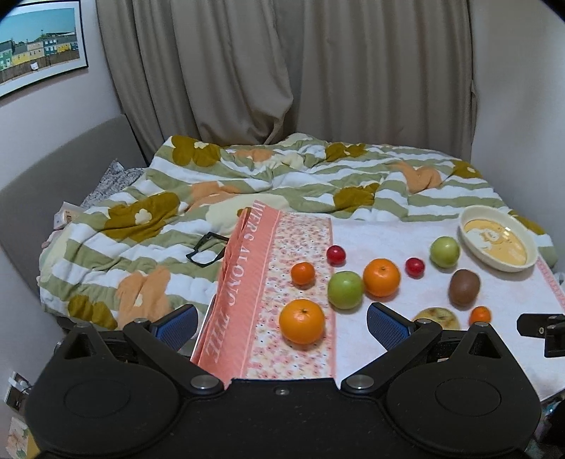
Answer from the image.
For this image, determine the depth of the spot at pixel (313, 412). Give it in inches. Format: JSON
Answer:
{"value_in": 2.0}
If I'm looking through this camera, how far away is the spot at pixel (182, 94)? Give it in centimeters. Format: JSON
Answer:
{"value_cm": 127.7}
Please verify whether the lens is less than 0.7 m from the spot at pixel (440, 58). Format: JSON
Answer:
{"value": false}
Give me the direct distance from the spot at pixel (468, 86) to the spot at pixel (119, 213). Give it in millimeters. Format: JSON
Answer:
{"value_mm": 1841}
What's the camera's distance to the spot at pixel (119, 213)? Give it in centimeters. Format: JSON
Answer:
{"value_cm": 85.6}
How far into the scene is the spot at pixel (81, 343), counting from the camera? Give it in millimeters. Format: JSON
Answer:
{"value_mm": 73}
